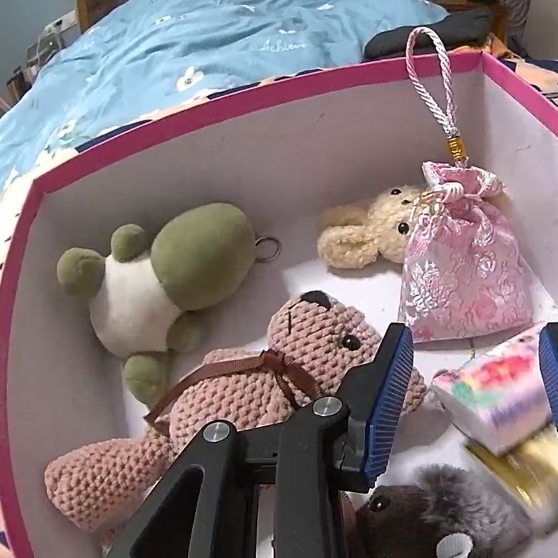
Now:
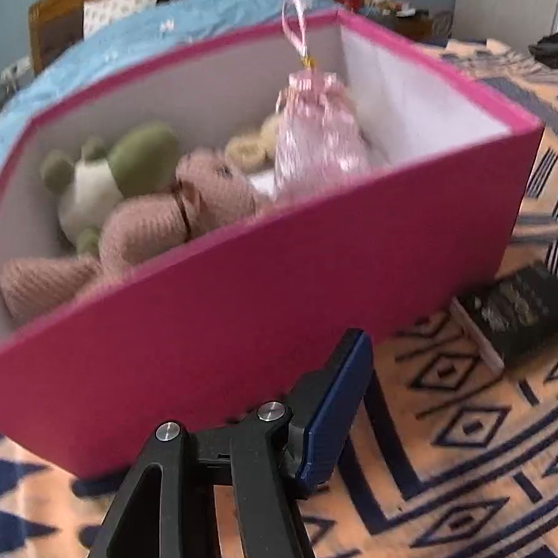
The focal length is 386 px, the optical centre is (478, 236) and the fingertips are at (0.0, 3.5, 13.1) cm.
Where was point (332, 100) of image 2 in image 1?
[487, 211]
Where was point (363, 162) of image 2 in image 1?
[521, 294]
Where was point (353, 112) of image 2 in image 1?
[510, 224]
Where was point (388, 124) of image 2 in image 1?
[538, 221]
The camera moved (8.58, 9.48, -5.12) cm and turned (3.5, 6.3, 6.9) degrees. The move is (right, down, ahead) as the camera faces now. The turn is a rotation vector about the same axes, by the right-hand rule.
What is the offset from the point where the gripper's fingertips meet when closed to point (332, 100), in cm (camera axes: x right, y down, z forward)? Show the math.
Same point in image 1: (487, 211)
Lens distortion: too large to triangulate
Estimated depth ≈ 24.7 cm
Right of the camera ≈ -10.3 cm
Down from the camera ≈ -9.6 cm
Offset = (right, down, depth) - fingertips = (-10.3, -9.6, 24.7) - (0.0, 3.5, 13.1) = (-10.3, -13.1, 11.6) cm
Between the fingers? no
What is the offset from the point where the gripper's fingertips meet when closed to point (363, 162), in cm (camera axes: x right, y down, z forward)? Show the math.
Same point in image 1: (521, 294)
Lens distortion: small
Without the rotation = (521, 294) rotated by (-3.5, -6.3, -6.9) degrees = (487, 315)
Disparity in y = 315 - 162 = 153 px
Pixels from centre = 315 - 236 = 79 px
Depth = (focal length × move down - pixels from centre × move ahead) / disparity = (386 × 9.48 - 79 × (-5.12)) / 153 = (3659.28 - (-404.48)) / 153 = 4063.76 / 153 = 26.6 cm
Right of the camera ≈ -8.2 cm
Down from the camera ≈ -5.3 cm
Offset = (right, down, depth) - fingertips = (-8.2, -5.3, 26.6) - (0.0, 3.5, 13.1) = (-8.2, -8.8, 13.5) cm
Between the fingers? no
